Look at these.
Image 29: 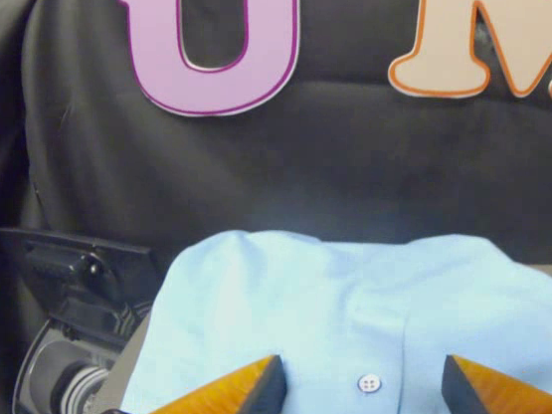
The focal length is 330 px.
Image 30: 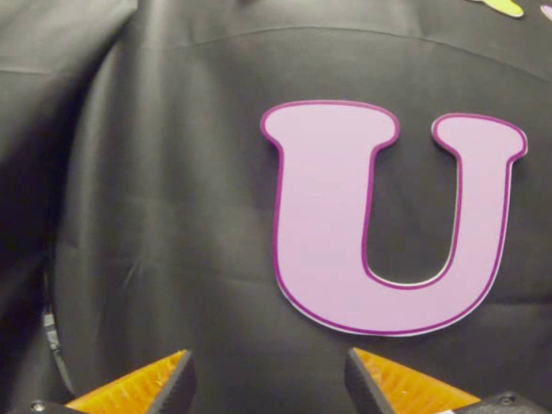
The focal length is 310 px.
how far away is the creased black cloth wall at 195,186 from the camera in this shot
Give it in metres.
0.377 m.
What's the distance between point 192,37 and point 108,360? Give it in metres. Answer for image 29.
0.542 m.
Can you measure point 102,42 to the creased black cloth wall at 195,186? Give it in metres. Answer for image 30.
0.297 m.
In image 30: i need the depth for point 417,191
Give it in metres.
0.322 m.
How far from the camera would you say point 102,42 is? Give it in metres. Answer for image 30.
0.336 m.
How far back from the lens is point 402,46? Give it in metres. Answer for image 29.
0.288 m.
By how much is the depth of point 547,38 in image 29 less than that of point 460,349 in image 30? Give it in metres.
0.087 m.
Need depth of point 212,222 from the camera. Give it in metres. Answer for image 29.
0.529 m.
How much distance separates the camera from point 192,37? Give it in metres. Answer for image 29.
0.377 m.
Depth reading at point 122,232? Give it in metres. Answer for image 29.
0.614 m.
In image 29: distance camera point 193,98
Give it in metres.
0.427 m.
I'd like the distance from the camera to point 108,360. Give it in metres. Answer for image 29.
0.416 m.
